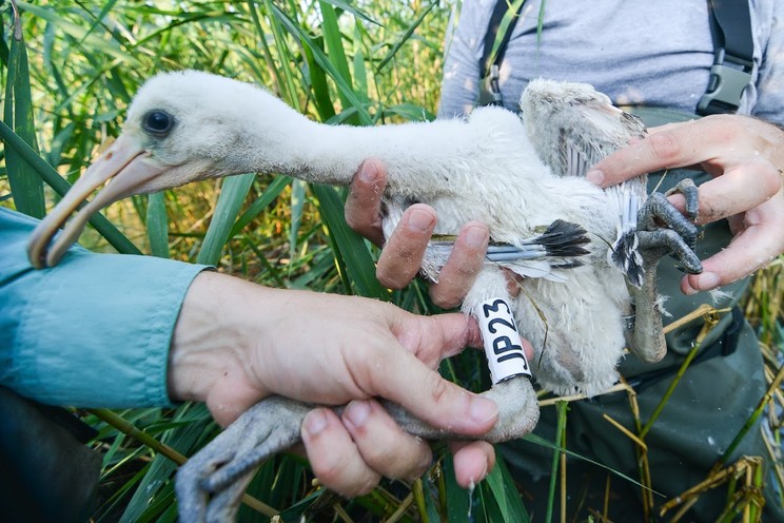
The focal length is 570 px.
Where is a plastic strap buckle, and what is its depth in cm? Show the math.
Position in the image: (723, 90)
Endpoints: (704, 115), (740, 70)
Apparent span = √((740 − 704)² + (115 − 70)²) = 58 px
Physical span ≈ 4.8 cm
Depth = focal length × physical span / apparent span = 570 × 4.8 / 58 = 47.2 cm
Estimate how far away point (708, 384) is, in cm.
53.5
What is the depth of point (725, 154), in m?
0.40
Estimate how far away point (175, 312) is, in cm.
33.2
